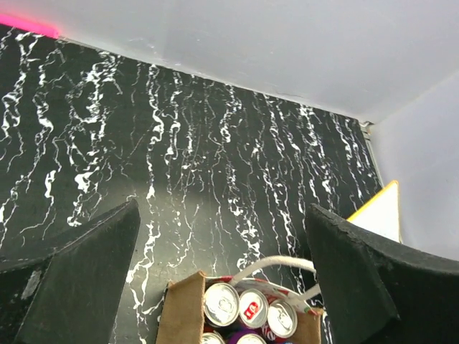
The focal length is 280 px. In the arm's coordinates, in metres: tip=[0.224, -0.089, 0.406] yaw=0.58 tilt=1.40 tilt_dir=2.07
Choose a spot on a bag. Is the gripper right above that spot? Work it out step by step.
Bag: at (182, 315)
Going straight down, the gripper lands at: (123, 290)
Gap right in the image ~ 0.078 m
Gap up in the image ~ -0.038 m
Image right, in the arm's axes = (cos(yaw), sin(yaw)) = (cos(0.58), sin(0.58)) = (0.836, 0.548)
Image up, in the arm's axes = (-sin(yaw), cos(yaw)) = (-0.548, 0.836)
Move = gap right * image right + gap up * image up = 0.078 * (0.836, 0.548) + (-0.038) * (-0.548, 0.836) = (0.086, 0.011) m
Target = tip + move = (0.224, -0.089) + (0.086, 0.011) = (0.310, -0.078) m
Distance to move = sqrt(0.086**2 + 0.011**2) = 0.087 m
Lined up (within 0.02 m)? 0.087 >= 0.02, so no
